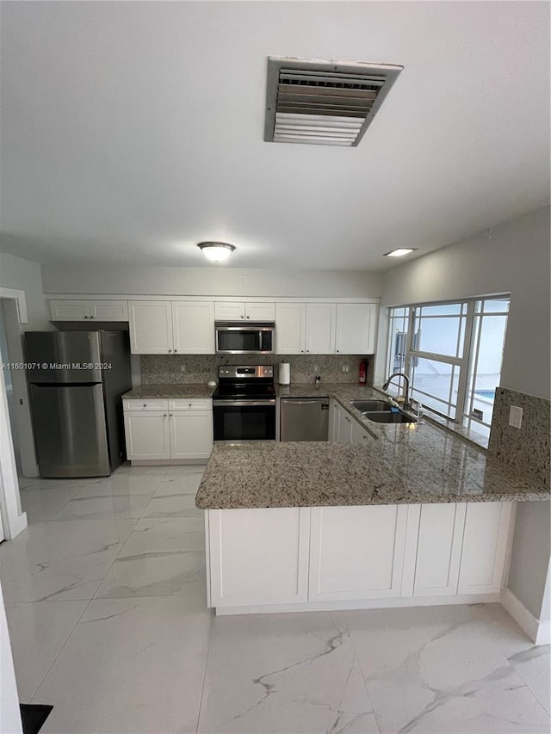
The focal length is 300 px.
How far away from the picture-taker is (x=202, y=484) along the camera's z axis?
1606 millimetres

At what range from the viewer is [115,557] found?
2207 mm

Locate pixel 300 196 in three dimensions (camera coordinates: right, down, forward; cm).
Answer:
(13, -88, 157)

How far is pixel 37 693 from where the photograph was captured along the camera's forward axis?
138 cm

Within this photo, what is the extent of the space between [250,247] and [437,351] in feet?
6.60

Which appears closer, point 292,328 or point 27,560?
point 27,560

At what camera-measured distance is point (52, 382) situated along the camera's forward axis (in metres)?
3.17

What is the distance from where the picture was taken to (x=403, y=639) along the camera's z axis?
1617mm

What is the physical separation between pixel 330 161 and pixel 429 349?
240cm

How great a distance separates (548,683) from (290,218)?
2.72 metres

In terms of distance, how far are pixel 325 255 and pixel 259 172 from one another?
69.2 inches

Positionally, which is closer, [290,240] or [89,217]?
[89,217]

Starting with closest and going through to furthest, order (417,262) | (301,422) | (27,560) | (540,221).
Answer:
(540,221) → (27,560) → (417,262) → (301,422)

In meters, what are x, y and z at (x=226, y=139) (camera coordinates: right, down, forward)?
(-0.17, -0.81, 1.08)

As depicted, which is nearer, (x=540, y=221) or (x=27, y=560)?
(x=540, y=221)

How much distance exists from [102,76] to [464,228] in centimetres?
212

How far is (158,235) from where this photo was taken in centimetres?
226

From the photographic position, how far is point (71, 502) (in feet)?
9.51

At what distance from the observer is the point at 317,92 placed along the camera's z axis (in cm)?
84

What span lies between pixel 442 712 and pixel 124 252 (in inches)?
144

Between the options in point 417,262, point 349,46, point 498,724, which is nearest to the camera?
point 349,46

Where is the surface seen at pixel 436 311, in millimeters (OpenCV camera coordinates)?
(1574, -546, 2959)

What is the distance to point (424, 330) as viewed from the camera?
320 cm
